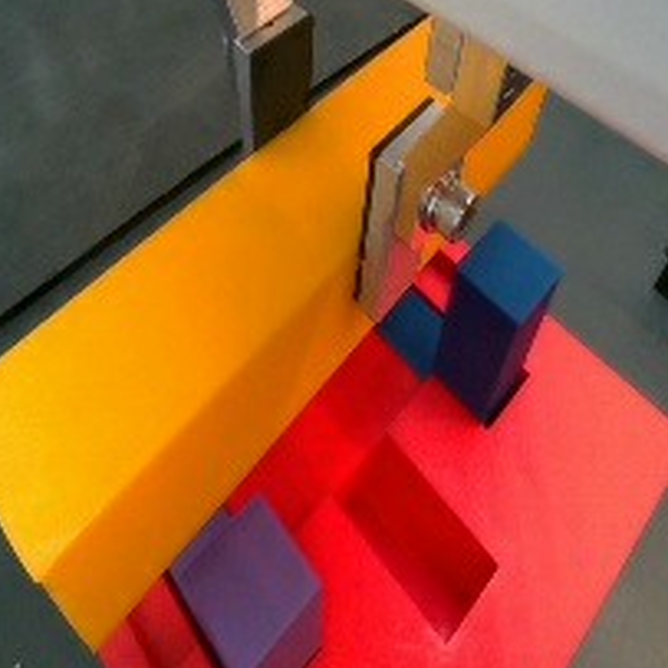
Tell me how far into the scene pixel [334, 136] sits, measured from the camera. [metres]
I'd say 0.145 m.

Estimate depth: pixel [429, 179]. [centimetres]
Close to 11.1 cm.

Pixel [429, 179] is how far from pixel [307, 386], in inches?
My estimate is 2.0 in.

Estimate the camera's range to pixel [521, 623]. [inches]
It's 7.8 in away.

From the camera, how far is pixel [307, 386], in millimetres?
Its depth is about 134 mm.

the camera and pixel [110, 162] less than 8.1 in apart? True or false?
False.

